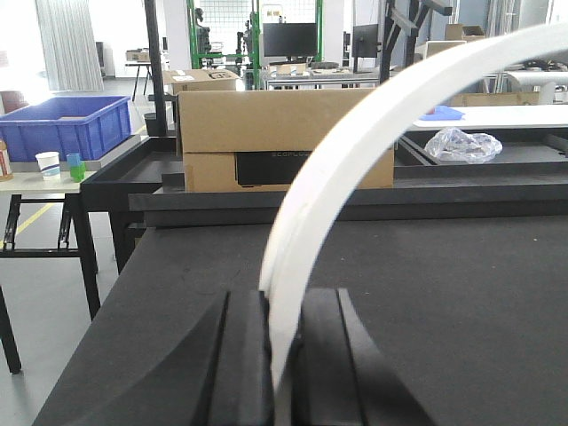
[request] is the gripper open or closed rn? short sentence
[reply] I can't tell for sure, since the white tube covers the spot where the dark fingertips would meet.
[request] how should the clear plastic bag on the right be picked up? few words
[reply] Pinch a loose fold gently
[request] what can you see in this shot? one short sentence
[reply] A curved white tube over a black table, with cardboard boxes, a blue crate, cups, a clear plastic bag and monitors behind.
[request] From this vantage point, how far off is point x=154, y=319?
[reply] 669 millimeters
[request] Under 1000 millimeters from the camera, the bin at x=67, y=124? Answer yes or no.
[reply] No
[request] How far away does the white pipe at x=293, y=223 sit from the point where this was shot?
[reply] 92 millimeters
